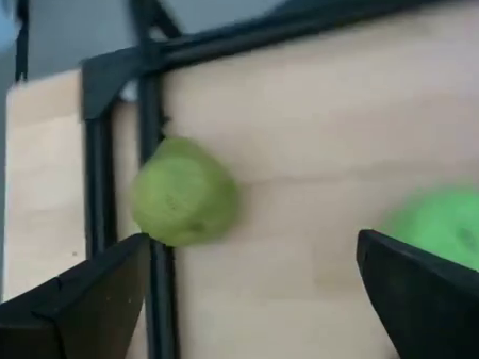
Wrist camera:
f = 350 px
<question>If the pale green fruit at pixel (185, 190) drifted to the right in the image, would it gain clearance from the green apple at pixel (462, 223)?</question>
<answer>no</answer>
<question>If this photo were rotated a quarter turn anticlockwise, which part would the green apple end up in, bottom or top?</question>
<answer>top</answer>
